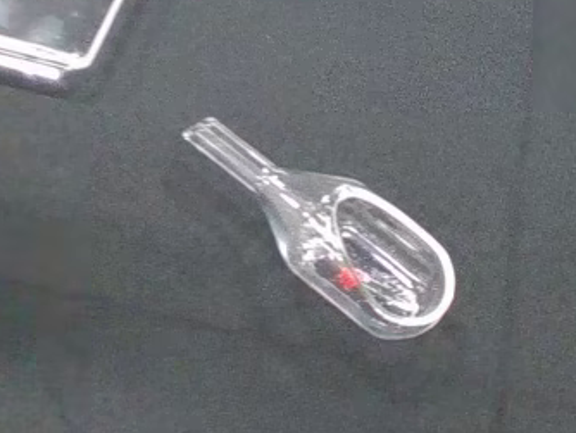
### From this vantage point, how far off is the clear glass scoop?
0.331 m.

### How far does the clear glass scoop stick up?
0.027 m.

